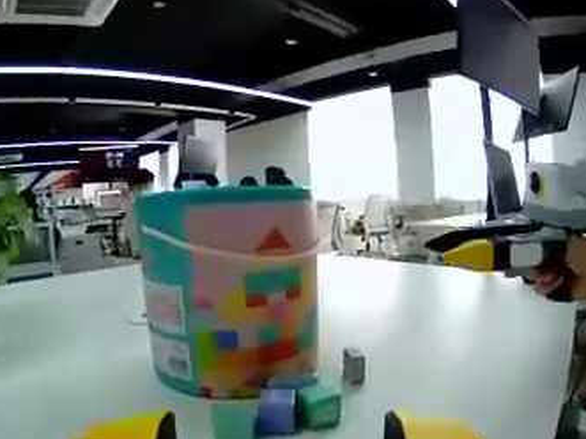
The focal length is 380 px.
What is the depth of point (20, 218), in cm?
48.7
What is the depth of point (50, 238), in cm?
237.7
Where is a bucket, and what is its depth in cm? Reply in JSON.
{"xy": [229, 261], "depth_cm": 32.6}
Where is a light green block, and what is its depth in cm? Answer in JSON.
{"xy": [232, 416], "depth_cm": 26.8}
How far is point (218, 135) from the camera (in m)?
6.201
